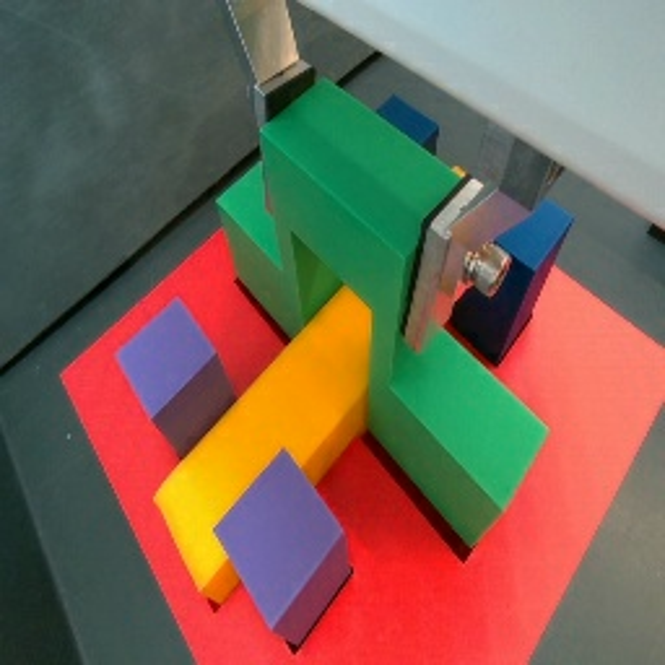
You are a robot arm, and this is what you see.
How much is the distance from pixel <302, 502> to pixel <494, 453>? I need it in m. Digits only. 0.072
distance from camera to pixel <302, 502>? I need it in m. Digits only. 0.131
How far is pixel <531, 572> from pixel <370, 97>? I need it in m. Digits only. 0.336
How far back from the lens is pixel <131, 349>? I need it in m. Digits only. 0.161
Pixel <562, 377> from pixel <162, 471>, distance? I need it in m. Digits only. 0.199
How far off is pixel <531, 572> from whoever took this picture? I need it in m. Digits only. 0.166
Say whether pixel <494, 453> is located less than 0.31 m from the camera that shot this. yes
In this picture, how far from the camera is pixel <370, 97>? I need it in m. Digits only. 0.391
